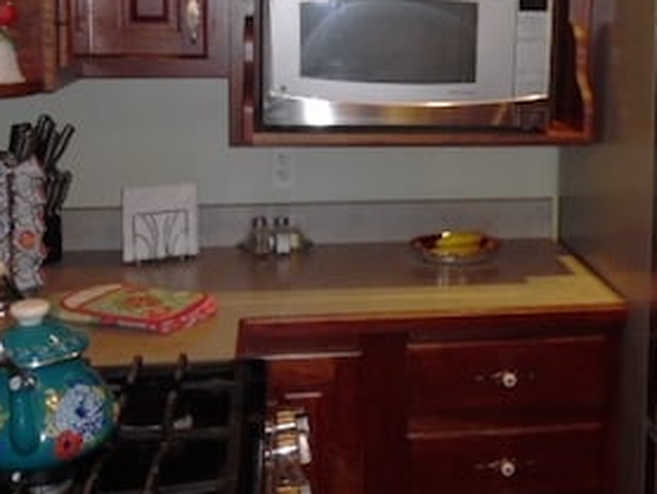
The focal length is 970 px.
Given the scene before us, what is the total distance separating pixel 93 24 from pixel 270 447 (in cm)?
115

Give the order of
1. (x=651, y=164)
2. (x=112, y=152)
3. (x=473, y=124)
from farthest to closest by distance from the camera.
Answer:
1. (x=112, y=152)
2. (x=473, y=124)
3. (x=651, y=164)

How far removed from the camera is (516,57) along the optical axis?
2.10 meters

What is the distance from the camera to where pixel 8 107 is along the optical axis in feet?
8.11

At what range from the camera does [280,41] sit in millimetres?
2056

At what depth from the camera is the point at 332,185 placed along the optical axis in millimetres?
2538

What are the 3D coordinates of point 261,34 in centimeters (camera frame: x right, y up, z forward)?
(-14, 45, 207)

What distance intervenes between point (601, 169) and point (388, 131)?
487 millimetres

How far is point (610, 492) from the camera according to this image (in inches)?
82.2

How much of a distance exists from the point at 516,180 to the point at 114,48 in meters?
1.08

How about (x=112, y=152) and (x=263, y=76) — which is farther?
(x=112, y=152)

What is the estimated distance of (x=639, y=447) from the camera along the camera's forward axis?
1.90m

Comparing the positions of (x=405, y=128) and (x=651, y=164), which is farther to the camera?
(x=405, y=128)

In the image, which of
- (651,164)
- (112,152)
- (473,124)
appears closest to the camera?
(651,164)

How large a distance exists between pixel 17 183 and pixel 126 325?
423mm

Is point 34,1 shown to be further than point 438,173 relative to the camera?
No

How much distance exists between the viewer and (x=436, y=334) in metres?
2.01

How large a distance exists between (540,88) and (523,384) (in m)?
0.64

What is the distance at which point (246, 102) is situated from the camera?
2.12 meters

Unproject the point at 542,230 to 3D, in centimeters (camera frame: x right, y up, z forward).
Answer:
(57, 4, 256)

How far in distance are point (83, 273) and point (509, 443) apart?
3.40ft

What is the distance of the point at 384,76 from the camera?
6.83ft

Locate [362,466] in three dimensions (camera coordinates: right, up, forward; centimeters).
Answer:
(8, -44, 207)
